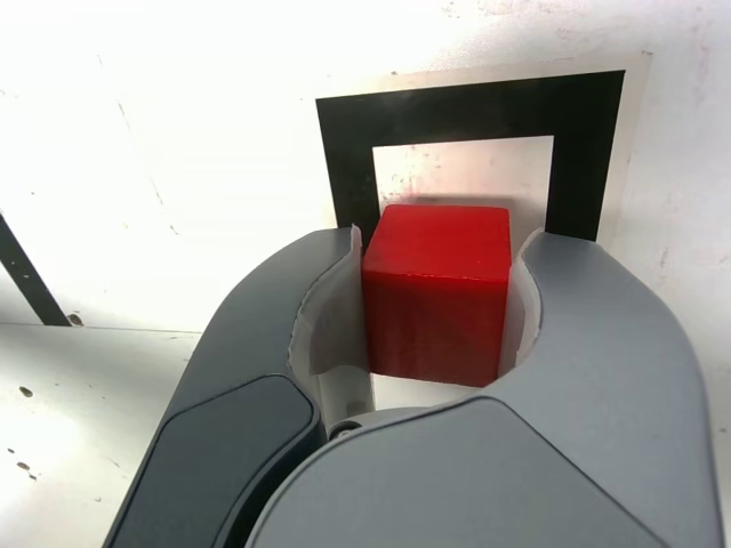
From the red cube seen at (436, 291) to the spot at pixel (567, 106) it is 8 cm.
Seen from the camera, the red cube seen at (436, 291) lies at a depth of 12 cm.
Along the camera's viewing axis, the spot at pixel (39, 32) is 16 cm out.
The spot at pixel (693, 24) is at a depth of 12 cm.
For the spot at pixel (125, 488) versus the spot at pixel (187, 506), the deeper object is the spot at pixel (125, 488).
